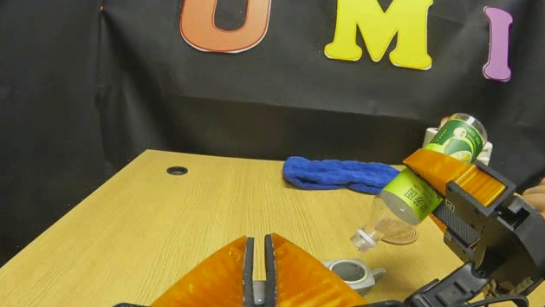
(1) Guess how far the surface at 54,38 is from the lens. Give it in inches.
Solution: Close to 20.5 inches.
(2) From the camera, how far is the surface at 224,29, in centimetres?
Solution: Looks like 72.1 centimetres.
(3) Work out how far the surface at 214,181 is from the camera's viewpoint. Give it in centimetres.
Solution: Somewhere near 63.5 centimetres.
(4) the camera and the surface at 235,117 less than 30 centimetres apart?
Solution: No
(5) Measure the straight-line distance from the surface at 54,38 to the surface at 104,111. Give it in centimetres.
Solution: Looks like 31.7 centimetres.
